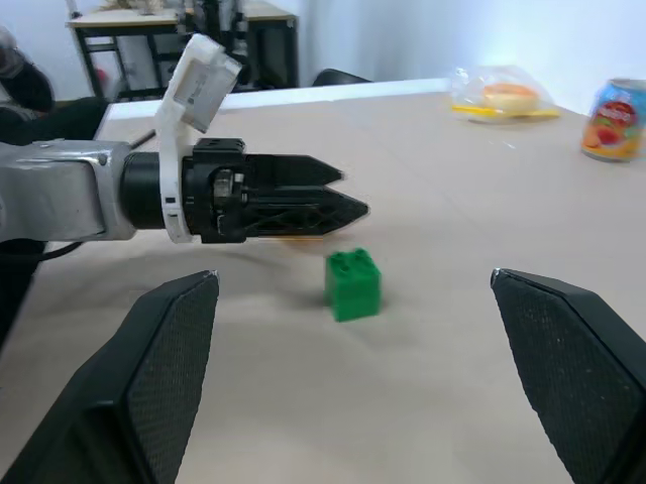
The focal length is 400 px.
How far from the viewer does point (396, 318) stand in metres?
0.274

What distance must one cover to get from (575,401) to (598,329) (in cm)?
1.4

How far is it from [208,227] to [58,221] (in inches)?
3.42

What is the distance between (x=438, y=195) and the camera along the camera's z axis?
16.77 inches

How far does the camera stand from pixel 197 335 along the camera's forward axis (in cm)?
8.4

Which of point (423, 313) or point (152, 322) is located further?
point (423, 313)

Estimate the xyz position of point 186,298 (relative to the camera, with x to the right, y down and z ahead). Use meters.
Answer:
(-0.026, 0.011, 0.079)

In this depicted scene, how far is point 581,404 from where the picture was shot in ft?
0.225

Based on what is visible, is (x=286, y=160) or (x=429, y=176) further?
(x=429, y=176)

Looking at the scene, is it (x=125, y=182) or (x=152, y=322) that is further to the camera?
(x=125, y=182)

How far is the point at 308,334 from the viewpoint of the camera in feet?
0.855

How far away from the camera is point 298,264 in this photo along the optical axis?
1.049ft

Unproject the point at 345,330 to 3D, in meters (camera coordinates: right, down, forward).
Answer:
(0.018, 0.059, 0.265)

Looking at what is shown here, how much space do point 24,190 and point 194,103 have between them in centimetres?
10.8

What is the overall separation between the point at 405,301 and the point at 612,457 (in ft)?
0.738

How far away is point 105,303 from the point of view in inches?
11.15

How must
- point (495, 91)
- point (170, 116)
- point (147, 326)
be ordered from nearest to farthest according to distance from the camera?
point (147, 326)
point (170, 116)
point (495, 91)

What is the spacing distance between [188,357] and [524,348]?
72 mm

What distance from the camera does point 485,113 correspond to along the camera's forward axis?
621 millimetres

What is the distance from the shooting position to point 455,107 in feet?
2.172

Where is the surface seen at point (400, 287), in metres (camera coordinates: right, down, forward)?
(0.061, 0.035, 0.298)

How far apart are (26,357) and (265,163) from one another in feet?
0.646

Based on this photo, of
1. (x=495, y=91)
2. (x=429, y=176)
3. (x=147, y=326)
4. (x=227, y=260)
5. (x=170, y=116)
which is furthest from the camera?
(x=495, y=91)
